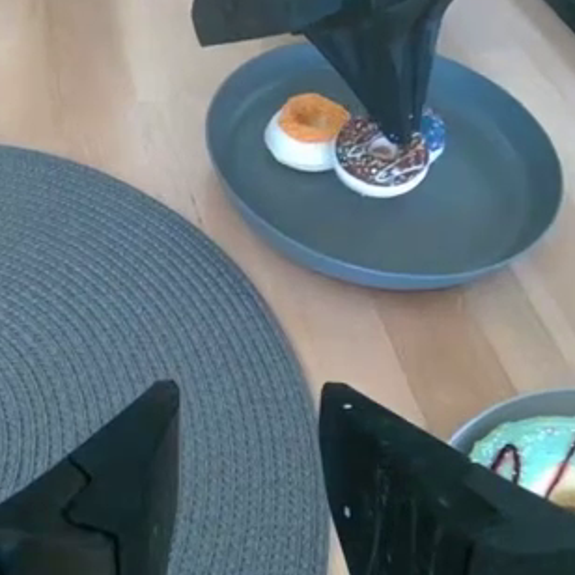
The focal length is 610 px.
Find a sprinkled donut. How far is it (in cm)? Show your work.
Position in the image: (378, 168)
Edge pixels: (334, 148), (424, 173)
Apparent span = √((424 − 334)² + (173 − 148)²) = 93 px
Actual span ≈ 4.9 cm
Distance = focal length × actual span ÷ apparent span = 610 × 4.9 ÷ 93 = 32.1 cm
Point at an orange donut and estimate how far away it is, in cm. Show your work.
Position in the image: (312, 118)
Edge pixels: (285, 106), (337, 132)
Apparent span = √((337 − 285)² + (132 − 106)²) = 58 px
Actual span ≈ 3.3 cm
Distance = focal length × actual span ÷ apparent span = 610 × 3.3 ÷ 58 = 34.7 cm
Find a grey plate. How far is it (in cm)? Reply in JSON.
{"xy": [432, 238], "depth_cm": 31.5}
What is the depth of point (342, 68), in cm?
29.1
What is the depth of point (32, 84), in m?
0.382
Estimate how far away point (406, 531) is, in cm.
7.2
